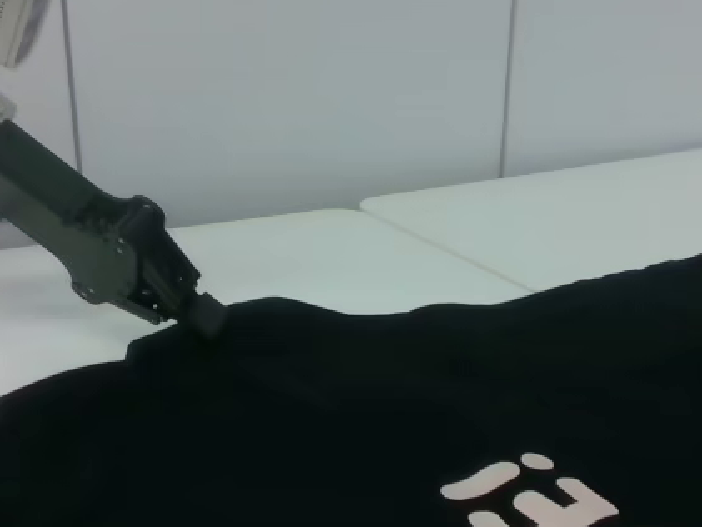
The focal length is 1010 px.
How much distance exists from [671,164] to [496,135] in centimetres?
19.4

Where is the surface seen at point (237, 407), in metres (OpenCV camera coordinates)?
(-0.054, 0.069, 0.484)

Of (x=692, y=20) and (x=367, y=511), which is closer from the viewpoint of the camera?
(x=367, y=511)

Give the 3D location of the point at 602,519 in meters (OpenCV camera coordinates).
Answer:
(0.099, 0.101, 0.397)

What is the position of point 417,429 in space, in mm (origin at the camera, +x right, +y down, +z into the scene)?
(31, 77, 468)

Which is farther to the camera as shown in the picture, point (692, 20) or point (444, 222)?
point (692, 20)

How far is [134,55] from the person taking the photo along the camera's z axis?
0.807 metres

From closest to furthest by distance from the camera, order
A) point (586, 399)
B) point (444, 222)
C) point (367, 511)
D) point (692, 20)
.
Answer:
point (367, 511), point (586, 399), point (444, 222), point (692, 20)

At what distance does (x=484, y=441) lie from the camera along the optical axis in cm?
45.8

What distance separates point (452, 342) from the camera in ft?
1.847

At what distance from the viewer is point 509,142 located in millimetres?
981

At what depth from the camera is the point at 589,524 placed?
393mm

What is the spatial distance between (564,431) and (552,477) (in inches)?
1.75

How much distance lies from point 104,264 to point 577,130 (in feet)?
1.973

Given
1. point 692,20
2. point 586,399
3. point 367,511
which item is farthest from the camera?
point 692,20

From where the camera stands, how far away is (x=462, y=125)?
0.951 metres

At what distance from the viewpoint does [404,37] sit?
2.940 ft

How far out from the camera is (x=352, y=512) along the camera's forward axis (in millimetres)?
402

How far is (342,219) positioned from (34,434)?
1.354ft

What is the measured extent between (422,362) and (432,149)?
439mm

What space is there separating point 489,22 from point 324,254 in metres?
0.320

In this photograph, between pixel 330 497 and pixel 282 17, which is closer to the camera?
pixel 330 497

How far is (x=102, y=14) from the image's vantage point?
788 millimetres
